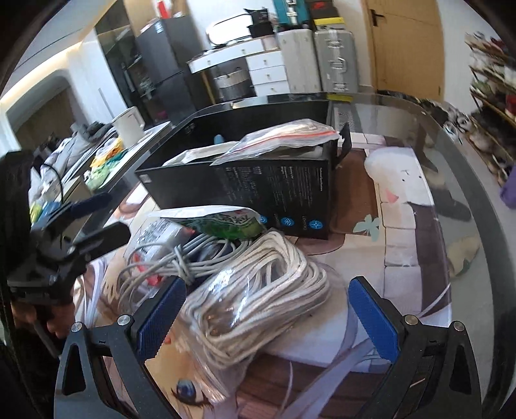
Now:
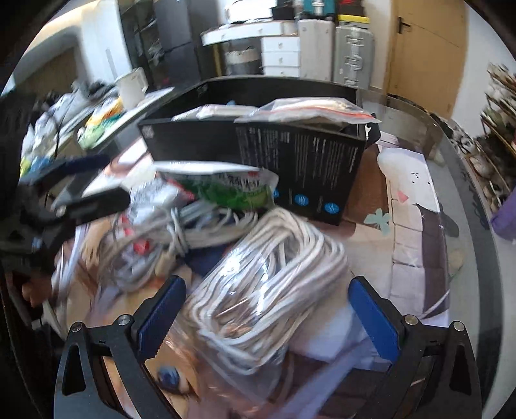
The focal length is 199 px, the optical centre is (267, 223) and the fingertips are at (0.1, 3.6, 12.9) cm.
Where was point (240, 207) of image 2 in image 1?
[235, 236]
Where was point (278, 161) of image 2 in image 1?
[257, 191]
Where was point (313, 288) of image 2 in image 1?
[289, 308]
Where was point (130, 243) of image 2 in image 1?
[143, 278]
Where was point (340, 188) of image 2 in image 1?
[317, 206]
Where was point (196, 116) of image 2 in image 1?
[182, 161]
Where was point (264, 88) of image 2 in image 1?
[245, 118]
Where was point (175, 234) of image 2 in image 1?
[179, 267]
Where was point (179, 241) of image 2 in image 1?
[184, 272]
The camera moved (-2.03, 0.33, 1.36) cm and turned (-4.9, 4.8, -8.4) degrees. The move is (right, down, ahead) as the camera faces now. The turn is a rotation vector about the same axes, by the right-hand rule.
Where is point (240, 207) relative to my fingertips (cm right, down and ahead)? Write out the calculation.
Same point in image 1: (235, 236)
Lens distortion: small
Without the rotation = (235, 236) rotated by (4.9, -4.8, 8.4) degrees = (217, 213)
Parallax in x = 217 - 240 = -23 px
Pixels from centre = 217 - 267 = -50 px
Depth = (focal length * move right - pixels from centre * move ahead) / parallax = (199 * (-2.03) - (-50) * 1.36) / (-23) = (-403.97 - (-68)) / (-23) = -335.97 / (-23) = 14.6 cm
Right of the camera = (x - centre x) * depth / focal length = (240 - 267) * 14.6 / 199 = -2.0 cm
Down from the camera = (y - centre y) * depth / focal length = (207 - 223) * 14.6 / 199 = -1.2 cm
From the fingertips = (right, down, depth) - fingertips = (-2.0, -1.2, 14.6) - (0.1, 3.6, 12.9) = (-2.1, -4.8, 1.7) cm
Between the fingers? no
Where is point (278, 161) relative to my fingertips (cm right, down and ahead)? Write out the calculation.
Same point in image 1: (257, 191)
Lens distortion: small
Without the rotation = (257, 191) rotated by (4.9, -4.8, 8.4) degrees = (246, 171)
Parallax in x = 246 - 278 = -32 px
Pixels from centre = 246 - 267 = -21 px
Depth = (focal length * move right - pixels from centre * move ahead) / parallax = (199 * (-2.03) - (-21) * 1.36) / (-32) = (-403.97 - (-28.56)) / (-32) = -375.41 / (-32) = 11.7 cm
Right of the camera ~ 0.7 cm
Down from the camera ~ -3.8 cm
From the fingertips = (right, down, depth) - fingertips = (0.7, -3.8, 11.7) - (0.1, 3.6, 12.9) = (0.6, -7.4, -1.2) cm
Between the fingers? no
